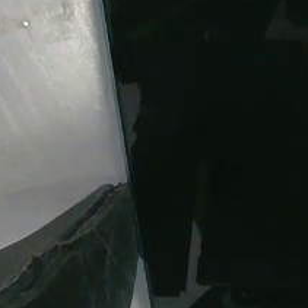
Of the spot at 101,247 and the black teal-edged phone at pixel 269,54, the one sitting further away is the black teal-edged phone at pixel 269,54.
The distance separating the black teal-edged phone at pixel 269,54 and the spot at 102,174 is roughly five centimetres.
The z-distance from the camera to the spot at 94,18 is fifteen centimetres.
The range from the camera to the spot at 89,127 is fifteen centimetres.
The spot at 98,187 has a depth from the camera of sixteen centimetres.
